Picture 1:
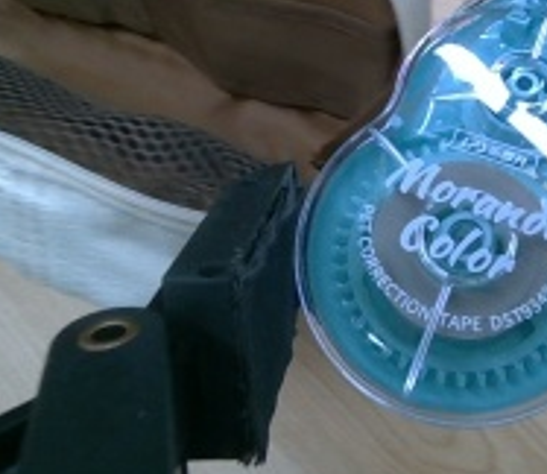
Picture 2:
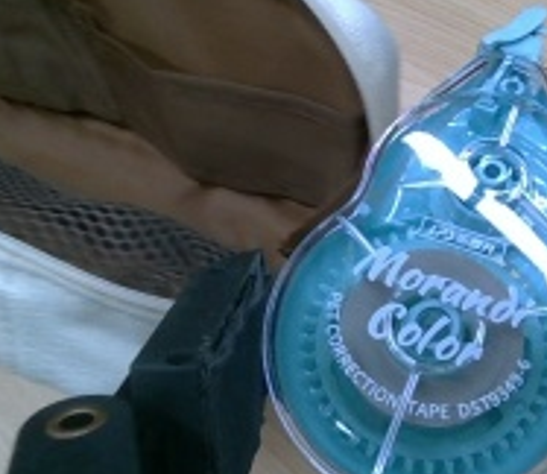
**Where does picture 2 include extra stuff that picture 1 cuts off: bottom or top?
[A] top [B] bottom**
[A] top

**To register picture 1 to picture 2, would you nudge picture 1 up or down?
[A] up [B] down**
[B] down

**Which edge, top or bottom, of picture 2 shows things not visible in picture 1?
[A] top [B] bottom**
[A] top

